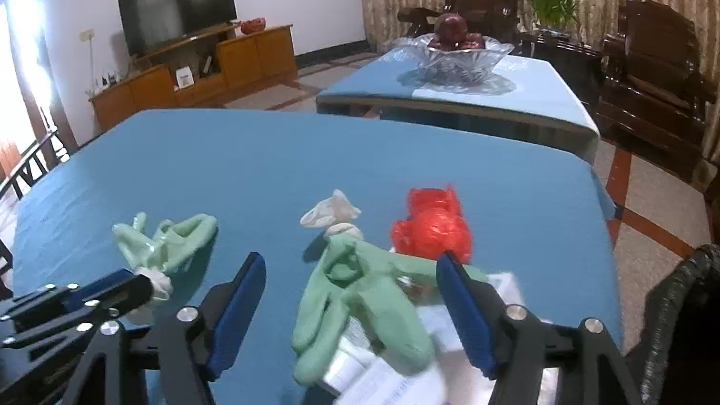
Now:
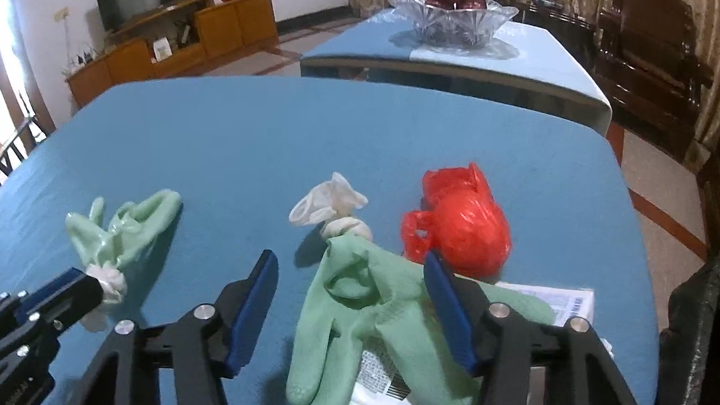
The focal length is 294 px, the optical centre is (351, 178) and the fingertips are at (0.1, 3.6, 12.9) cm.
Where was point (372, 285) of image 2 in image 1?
[358, 269]
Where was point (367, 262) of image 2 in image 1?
[354, 250]
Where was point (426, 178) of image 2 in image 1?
[410, 194]
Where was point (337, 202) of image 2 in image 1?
[337, 212]
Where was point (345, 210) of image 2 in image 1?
[343, 217]
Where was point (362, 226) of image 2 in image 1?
[355, 229]
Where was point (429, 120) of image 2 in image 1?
[420, 152]
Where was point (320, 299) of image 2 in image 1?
[320, 281]
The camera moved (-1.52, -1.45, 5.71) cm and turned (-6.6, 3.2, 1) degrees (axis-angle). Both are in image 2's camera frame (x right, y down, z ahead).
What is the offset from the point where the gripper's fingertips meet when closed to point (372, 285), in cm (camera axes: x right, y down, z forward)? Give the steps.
In image 1: (358, 269)
Lens distortion: small
Without the rotation = (358, 269) rotated by (6.6, -3.2, -1) degrees = (343, 233)
Shift in y = 233 - 285 = -52 px
Pixels from centre = 233 - 178 = 55 px
Depth = (focal length × move down - pixels from centre × move ahead) / shift = (294 × (-1.45) - 55 × 5.71) / (-52) = (-426.3 - 314.05) / (-52) = -740.35 / (-52) = 14.2 cm
Right of the camera ≈ 1.1 cm
Down from the camera ≈ 5.5 cm
Offset = (right, down, depth) - fingertips = (1.1, 5.5, 14.2) - (0.1, 3.6, 12.9) = (1.0, 1.9, 1.3) cm
Between the fingers? no
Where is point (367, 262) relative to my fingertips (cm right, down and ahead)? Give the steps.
In image 1: (354, 250)
Lens distortion: small
Without the rotation = (354, 250) rotated by (6.6, -3.2, -1) degrees = (339, 215)
Shift in y = 215 - 262 = -47 px
Pixels from centre = 215 - 178 = 37 px
Depth = (focal length × move down - pixels from centre × move ahead) / shift = (294 × (-1.45) - 37 × 5.71) / (-47) = (-426.3 - 211.27) / (-47) = -637.57 / (-47) = 13.6 cm
Right of the camera ≈ 0.8 cm
Down from the camera ≈ 4.1 cm
Offset = (right, down, depth) - fingertips = (0.8, 4.1, 13.6) - (0.1, 3.6, 12.9) = (0.7, 0.5, 0.7) cm
Between the fingers? maybe
